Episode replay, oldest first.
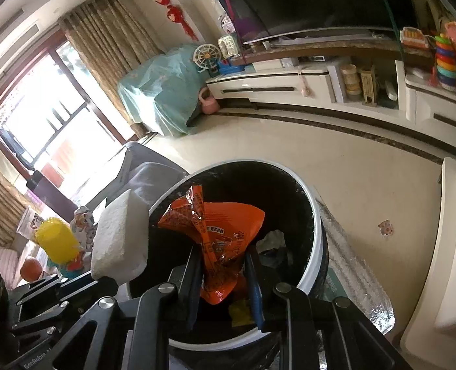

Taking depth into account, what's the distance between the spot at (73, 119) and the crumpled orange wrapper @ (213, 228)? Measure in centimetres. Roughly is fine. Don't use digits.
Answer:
Three hundred seventy-nine centimetres
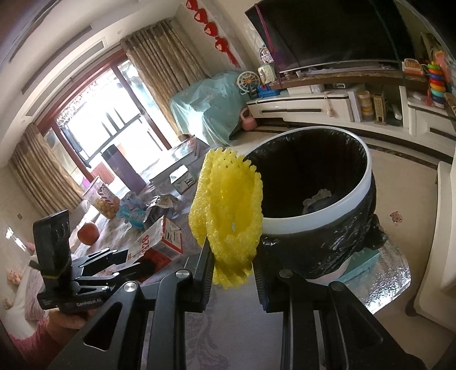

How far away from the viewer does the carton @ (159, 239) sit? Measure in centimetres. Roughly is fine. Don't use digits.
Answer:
Seventeen centimetres
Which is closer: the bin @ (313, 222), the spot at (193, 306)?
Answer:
The spot at (193, 306)
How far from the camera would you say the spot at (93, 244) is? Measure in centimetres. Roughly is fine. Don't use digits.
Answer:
Forty-six centimetres
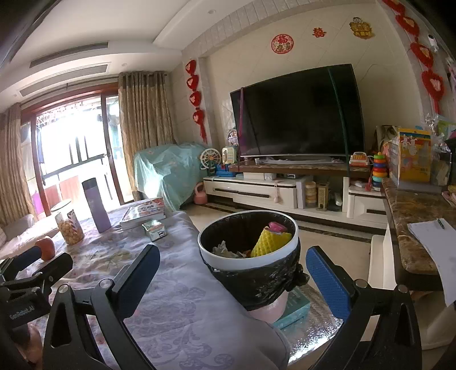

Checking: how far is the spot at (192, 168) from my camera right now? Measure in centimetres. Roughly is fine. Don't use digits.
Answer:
One hundred ninety-four centimetres
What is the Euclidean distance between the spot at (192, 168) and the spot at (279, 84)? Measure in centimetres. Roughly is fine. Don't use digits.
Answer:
One hundred twenty-eight centimetres
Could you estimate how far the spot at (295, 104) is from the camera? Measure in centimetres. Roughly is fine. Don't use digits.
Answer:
One hundred sixteen centimetres
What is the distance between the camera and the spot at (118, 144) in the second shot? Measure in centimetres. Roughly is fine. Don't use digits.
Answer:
Two hundred ninety-four centimetres
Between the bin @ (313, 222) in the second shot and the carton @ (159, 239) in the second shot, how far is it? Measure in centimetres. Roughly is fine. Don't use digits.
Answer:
Fifteen centimetres
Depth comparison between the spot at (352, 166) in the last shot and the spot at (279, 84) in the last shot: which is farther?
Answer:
The spot at (279, 84) in the last shot
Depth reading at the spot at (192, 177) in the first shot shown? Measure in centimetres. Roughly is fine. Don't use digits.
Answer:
Twenty-five centimetres
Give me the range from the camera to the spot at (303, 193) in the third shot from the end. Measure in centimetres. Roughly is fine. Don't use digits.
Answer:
Sixteen centimetres
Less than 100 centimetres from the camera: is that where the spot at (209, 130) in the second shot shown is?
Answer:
No
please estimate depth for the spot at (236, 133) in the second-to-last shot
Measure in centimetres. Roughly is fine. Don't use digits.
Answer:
One hundred ninety centimetres
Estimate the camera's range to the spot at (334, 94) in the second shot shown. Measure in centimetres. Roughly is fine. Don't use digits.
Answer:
Eighty-four centimetres
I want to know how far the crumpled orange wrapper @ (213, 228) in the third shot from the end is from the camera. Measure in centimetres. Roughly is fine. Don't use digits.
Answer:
Twelve centimetres
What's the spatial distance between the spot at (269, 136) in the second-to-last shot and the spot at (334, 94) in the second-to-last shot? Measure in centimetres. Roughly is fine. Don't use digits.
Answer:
Seventy-four centimetres
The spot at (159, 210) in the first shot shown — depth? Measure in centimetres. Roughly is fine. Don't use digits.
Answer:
Twenty-four centimetres
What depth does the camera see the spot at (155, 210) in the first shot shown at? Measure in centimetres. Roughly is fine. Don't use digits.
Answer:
Twenty-three centimetres
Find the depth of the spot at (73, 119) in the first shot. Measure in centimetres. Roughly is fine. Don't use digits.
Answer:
Two hundred fifty-six centimetres
